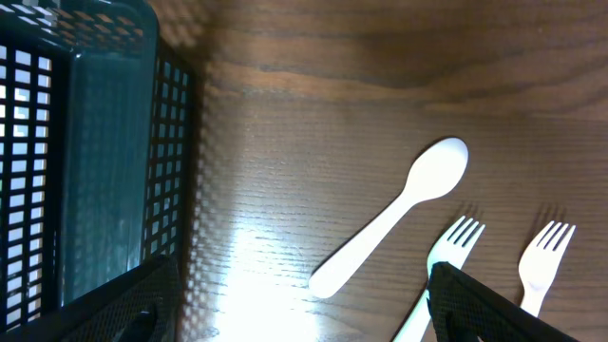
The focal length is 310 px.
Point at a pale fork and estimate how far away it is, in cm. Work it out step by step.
Pixel: (541, 257)
Edge pixels: (521, 256), (555, 271)
Apparent size = sqrt((555 - 521)**2 + (271 - 256)**2) = 37 px
Real size ~ 2.6 cm
Distance = focal length * real size / apparent size = 310 * 2.6 / 37 = 21.8 cm
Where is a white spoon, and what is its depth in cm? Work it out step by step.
Pixel: (438, 167)
Edge pixels: (313, 294), (464, 144)
Apparent size = sqrt((464 - 313)**2 + (294 - 144)**2) = 213 px
Real size ~ 16.2 cm
Distance = focal length * real size / apparent size = 310 * 16.2 / 213 = 23.6 cm
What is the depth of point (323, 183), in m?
0.237
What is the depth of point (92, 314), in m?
0.061
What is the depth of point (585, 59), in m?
0.216
